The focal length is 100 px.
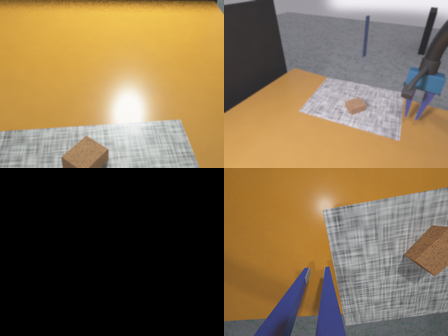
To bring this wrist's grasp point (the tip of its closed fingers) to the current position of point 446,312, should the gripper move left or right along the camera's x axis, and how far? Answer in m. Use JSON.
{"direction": "right", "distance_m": 1.425}

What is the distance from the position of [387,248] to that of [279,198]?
0.198 m

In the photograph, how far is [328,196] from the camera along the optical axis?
0.508ft

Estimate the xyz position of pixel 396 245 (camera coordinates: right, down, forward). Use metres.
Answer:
(0.110, -0.012, 0.185)

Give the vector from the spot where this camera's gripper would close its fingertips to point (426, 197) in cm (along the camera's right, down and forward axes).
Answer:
(17.0, -11.2, -0.7)

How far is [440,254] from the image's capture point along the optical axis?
0.161 m

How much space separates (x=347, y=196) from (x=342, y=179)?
23mm

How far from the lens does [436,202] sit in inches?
6.34

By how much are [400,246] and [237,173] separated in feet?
0.907

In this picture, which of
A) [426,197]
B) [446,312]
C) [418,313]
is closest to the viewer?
[426,197]

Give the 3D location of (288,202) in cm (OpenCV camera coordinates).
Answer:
(-7.2, -7.6, 15.6)

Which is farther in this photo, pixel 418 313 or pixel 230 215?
pixel 418 313

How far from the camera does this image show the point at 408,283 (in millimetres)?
215

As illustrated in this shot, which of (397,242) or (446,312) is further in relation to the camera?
(446,312)

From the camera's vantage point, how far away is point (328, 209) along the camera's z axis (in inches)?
6.34

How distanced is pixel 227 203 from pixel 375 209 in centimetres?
22.7

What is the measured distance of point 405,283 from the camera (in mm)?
215

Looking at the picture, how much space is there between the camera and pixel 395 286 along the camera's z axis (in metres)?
0.217

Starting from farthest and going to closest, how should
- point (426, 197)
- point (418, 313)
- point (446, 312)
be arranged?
point (446, 312) → point (418, 313) → point (426, 197)

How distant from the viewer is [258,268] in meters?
0.195

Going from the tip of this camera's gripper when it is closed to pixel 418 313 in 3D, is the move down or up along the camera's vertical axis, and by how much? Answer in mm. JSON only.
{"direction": "down", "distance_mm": 122}

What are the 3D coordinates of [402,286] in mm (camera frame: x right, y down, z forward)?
(141, 73, 218)

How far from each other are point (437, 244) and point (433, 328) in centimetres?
202.2

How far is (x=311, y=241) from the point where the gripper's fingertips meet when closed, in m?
0.051

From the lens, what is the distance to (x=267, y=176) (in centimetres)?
14.4

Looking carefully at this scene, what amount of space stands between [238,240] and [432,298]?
409 mm

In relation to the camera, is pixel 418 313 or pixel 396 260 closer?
pixel 396 260
